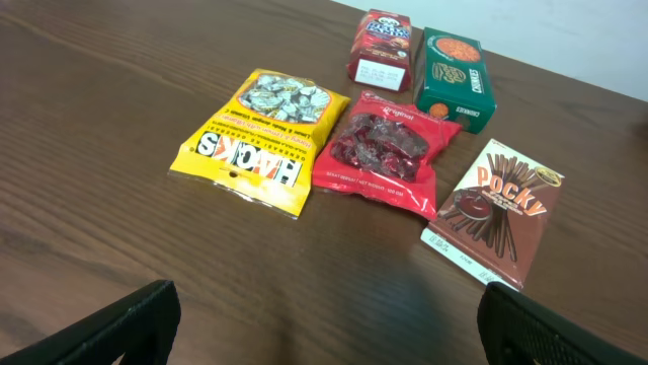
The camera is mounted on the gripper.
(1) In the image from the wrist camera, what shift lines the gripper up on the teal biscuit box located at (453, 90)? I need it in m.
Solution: 0.13 m to the right / 0.01 m up.
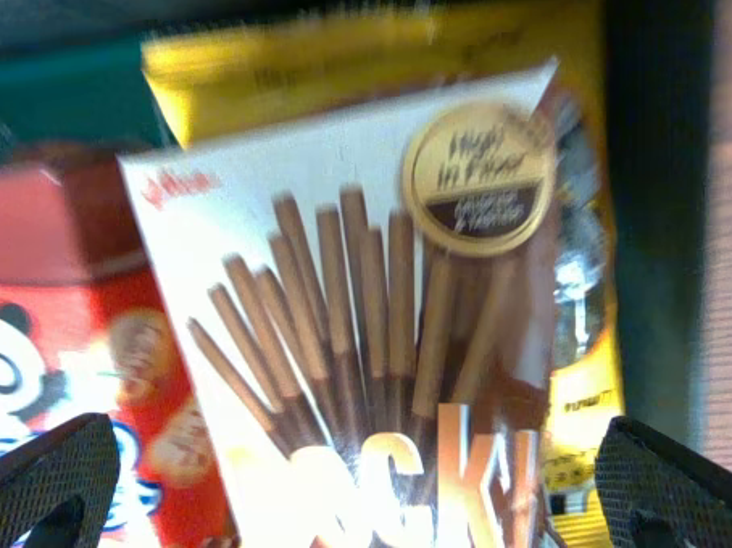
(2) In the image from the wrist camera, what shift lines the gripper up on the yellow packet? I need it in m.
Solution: 0.02 m to the left / 0.06 m up.
